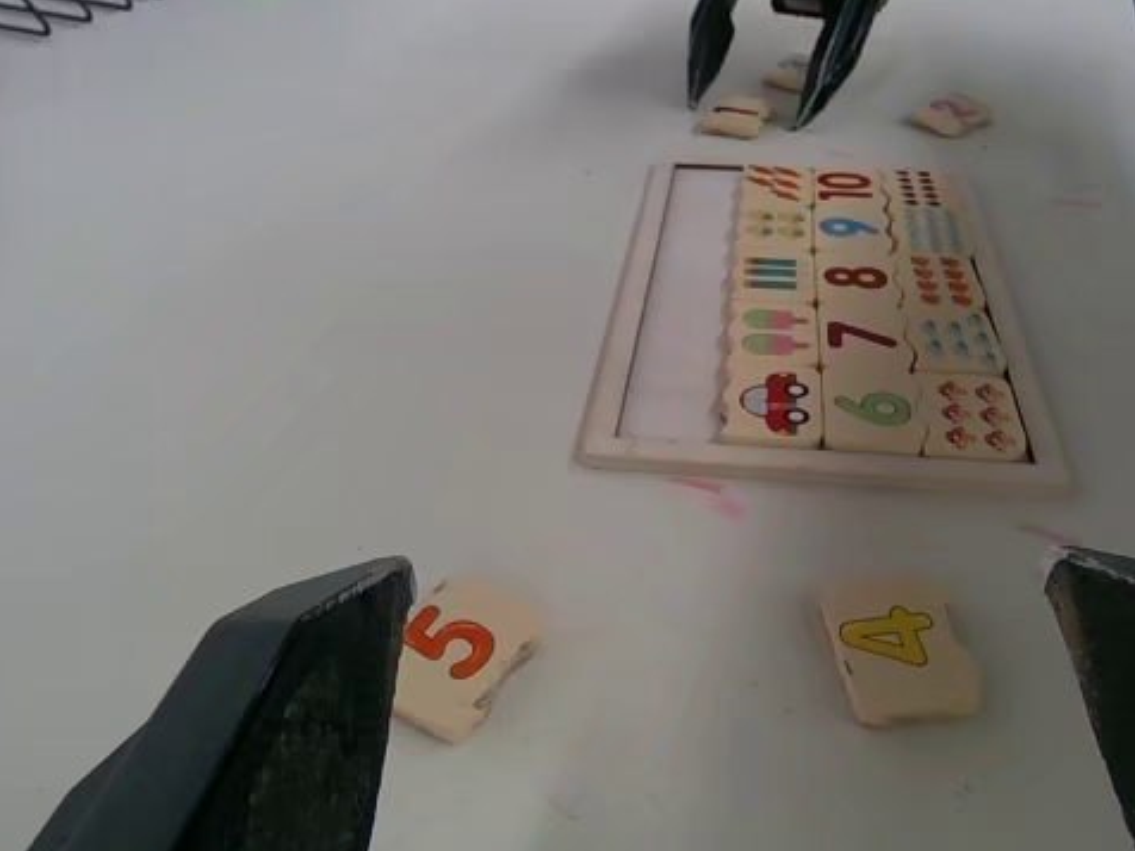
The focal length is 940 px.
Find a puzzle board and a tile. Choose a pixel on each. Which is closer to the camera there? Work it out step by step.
Puzzle board: at (816, 327), depth ≈ 30.1 cm
Tile: at (907, 668), depth ≈ 20.1 cm
Compare the depths: 20.1 < 30.1
Closer: tile
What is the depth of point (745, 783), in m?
0.187
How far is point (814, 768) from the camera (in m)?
0.190
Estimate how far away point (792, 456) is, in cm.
25.7
